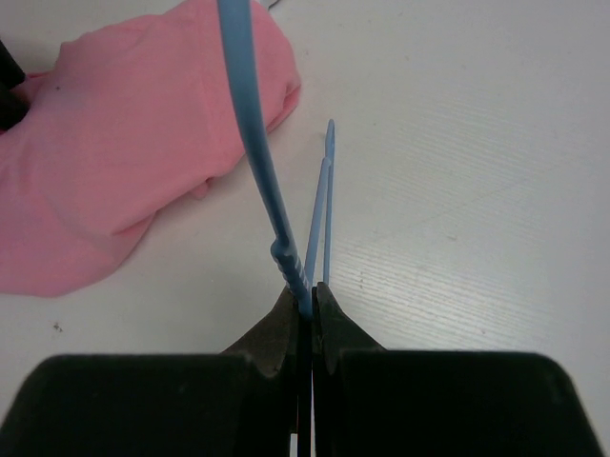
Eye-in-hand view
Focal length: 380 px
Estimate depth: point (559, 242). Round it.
0.29 metres

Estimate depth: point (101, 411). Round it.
0.03 metres

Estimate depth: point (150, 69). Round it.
0.27 metres

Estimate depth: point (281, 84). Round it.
0.29 metres

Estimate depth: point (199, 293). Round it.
0.31 metres

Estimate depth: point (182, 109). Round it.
0.27 metres

